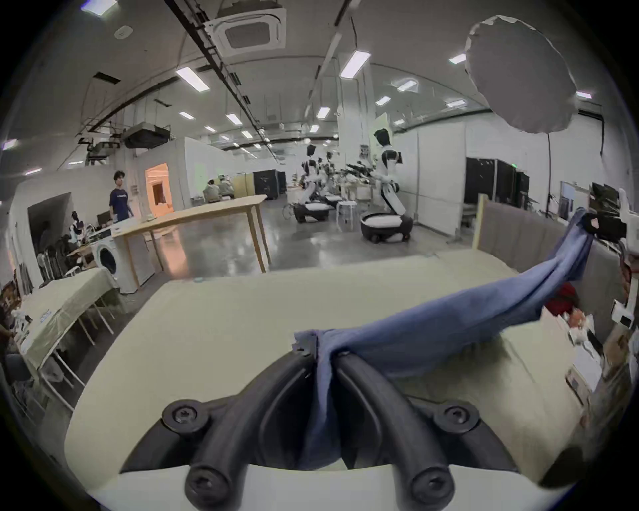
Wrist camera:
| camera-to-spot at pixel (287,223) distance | 3.9 m |
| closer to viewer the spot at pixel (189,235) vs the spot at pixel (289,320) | the spot at pixel (289,320) |
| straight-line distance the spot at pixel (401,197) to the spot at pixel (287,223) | 2.4 m |
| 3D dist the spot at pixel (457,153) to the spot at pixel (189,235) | 5.6 m |
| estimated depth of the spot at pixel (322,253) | 2.3 m |
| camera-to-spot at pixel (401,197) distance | 3.5 m |
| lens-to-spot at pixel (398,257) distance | 2.0 m |
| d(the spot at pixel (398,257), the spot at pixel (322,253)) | 0.9 m |
